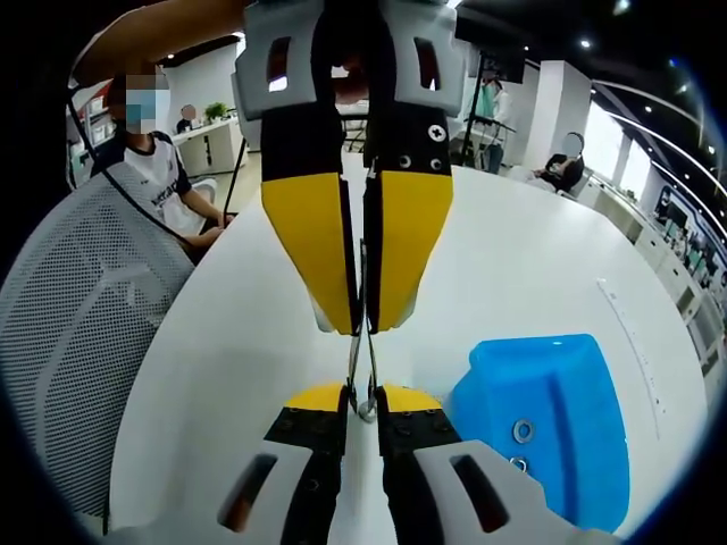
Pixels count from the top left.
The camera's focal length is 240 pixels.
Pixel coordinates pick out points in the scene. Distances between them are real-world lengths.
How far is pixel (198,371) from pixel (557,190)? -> The distance is about 231.4 centimetres.
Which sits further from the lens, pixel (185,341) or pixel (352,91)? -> Farther: pixel (185,341)
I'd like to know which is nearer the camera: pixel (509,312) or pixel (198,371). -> Pixel (198,371), I think.
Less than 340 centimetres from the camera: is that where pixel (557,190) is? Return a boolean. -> true
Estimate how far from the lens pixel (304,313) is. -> 19.2 centimetres from the camera.
